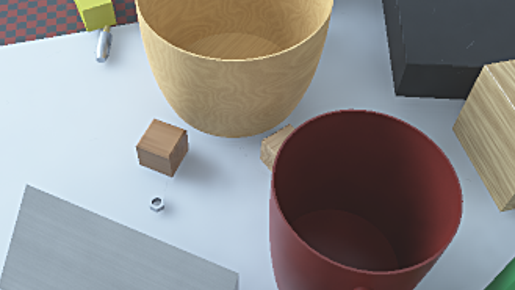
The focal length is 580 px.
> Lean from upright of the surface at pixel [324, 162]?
3 degrees
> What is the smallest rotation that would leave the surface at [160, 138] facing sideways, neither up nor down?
90 degrees
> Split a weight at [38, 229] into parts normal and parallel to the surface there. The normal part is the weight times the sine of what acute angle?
48 degrees
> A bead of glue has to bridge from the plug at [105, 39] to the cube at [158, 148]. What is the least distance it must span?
88 millimeters
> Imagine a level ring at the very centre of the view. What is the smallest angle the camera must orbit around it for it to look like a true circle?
34 degrees
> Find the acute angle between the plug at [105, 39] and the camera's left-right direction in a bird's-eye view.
89 degrees
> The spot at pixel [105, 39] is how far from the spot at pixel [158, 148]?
131 millimeters
